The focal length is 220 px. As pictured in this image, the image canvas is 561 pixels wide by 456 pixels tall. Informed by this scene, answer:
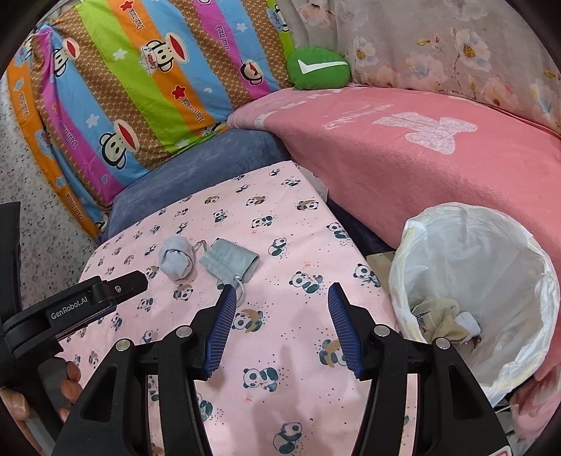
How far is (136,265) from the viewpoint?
0.356m

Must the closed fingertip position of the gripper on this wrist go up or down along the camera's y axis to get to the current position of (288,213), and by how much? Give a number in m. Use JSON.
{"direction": "up", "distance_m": 0.073}

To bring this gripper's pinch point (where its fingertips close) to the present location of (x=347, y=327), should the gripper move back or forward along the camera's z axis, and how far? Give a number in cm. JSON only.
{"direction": "back", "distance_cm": 4.5}

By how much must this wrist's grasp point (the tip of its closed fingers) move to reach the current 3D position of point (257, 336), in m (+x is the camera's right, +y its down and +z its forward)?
(-0.026, 0.066, 0.077)

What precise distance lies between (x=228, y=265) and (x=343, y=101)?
0.708 m

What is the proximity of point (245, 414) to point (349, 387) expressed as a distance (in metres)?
0.096

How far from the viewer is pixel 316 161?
58.7 cm

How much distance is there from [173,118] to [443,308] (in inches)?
45.34

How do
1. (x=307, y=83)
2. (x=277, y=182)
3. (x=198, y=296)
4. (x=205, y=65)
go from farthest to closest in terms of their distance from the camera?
(x=307, y=83)
(x=205, y=65)
(x=277, y=182)
(x=198, y=296)

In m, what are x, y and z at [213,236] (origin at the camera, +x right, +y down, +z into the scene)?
(-0.113, 0.001, 0.348)

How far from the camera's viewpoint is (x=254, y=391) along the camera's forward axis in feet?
0.536

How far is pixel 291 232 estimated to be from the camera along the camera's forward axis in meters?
0.306

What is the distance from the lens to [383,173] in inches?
15.42

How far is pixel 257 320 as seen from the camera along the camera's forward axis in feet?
0.720

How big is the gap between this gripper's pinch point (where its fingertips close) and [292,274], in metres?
0.123

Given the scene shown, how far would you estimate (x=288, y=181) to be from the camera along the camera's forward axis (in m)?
0.414

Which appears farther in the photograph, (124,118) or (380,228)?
(124,118)

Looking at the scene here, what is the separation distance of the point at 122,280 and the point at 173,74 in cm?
99.3

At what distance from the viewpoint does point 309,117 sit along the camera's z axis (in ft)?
1.876

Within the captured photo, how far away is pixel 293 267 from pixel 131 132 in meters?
0.959

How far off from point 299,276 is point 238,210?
0.193 m

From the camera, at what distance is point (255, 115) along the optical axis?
0.819 meters

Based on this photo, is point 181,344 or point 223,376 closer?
point 181,344

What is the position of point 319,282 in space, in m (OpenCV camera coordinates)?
(0.041, 0.050, 0.233)

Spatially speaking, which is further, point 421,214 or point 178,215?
point 178,215

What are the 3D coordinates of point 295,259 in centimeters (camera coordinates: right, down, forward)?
(1.7, 2.8, 26.8)

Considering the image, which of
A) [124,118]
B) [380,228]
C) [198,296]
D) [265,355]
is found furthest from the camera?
[124,118]
